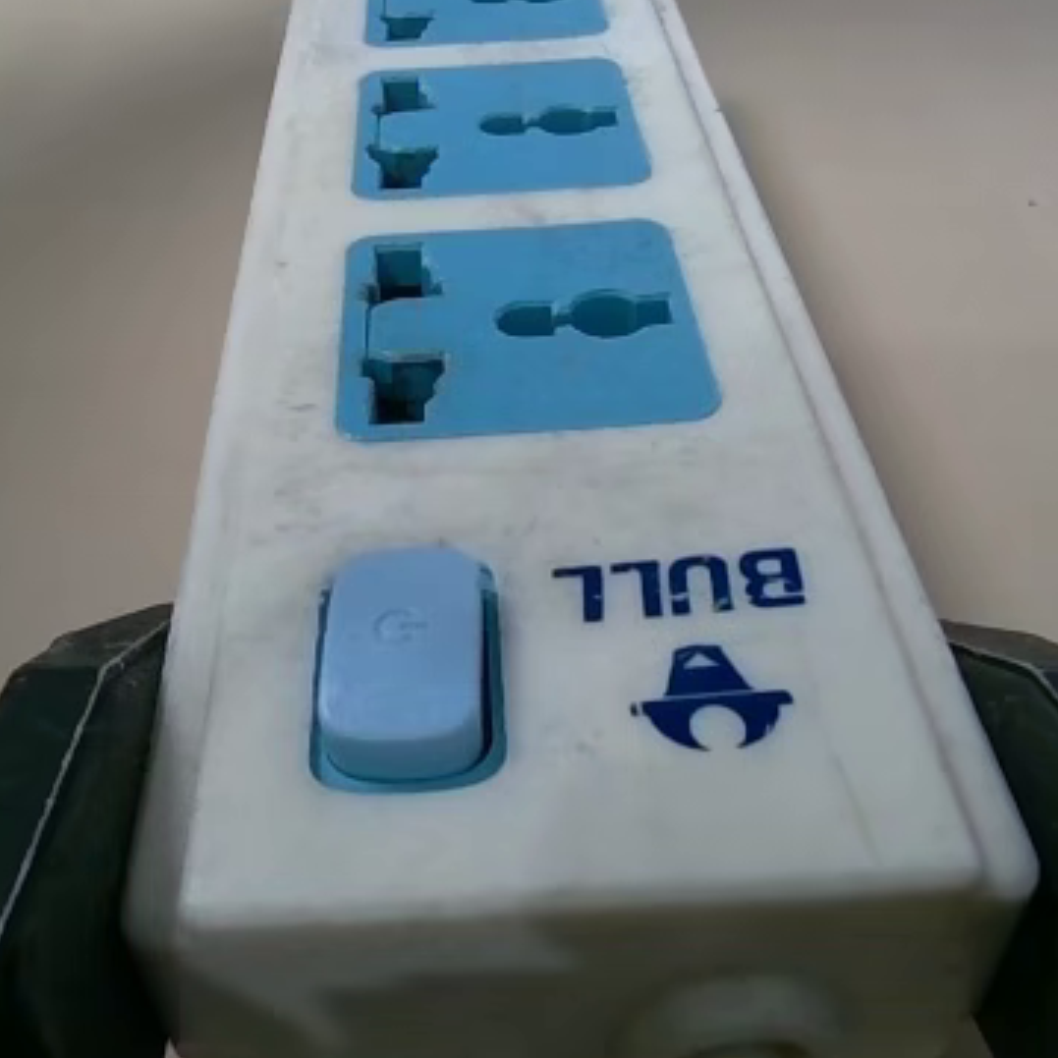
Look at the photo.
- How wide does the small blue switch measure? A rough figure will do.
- 12 millimetres
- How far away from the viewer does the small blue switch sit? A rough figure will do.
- 73 millimetres
